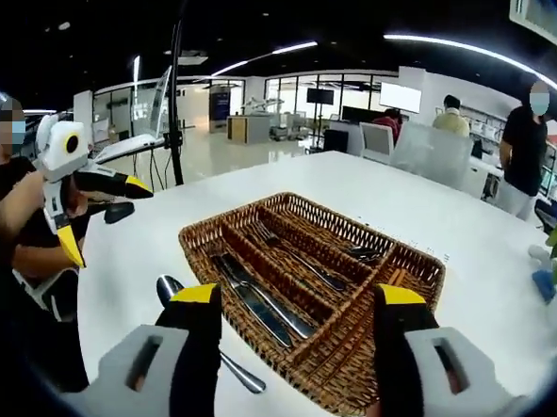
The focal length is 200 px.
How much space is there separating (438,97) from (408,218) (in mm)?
4532

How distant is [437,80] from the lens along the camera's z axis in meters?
2.589

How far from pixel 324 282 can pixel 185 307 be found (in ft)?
0.742

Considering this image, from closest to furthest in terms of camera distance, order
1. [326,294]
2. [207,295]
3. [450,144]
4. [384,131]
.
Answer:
[207,295], [326,294], [450,144], [384,131]

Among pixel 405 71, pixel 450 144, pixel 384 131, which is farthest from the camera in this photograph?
pixel 405 71

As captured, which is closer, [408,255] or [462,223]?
[408,255]

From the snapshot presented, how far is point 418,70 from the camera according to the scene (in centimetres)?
282.3

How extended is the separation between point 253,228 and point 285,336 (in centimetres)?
22.2

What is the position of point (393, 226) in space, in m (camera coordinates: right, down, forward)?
(0.264, 0.044, 0.405)

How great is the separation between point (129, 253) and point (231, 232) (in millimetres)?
227

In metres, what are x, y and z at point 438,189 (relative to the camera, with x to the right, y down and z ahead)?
(0.655, -0.070, 0.623)

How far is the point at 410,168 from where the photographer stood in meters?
0.912

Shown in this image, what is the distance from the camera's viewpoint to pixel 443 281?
0.615 ft

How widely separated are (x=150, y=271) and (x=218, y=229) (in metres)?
0.152

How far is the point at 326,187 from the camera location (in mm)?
593

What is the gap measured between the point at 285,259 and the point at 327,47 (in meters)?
5.061

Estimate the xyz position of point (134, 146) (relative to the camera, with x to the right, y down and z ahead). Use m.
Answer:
(-0.480, -0.194, 0.506)

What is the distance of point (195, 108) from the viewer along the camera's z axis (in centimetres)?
514.9

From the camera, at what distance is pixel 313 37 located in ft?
10.007

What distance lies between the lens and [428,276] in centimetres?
24.1

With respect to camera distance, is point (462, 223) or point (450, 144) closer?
point (462, 223)

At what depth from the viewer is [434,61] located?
237.8 cm

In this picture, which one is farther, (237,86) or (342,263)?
(237,86)
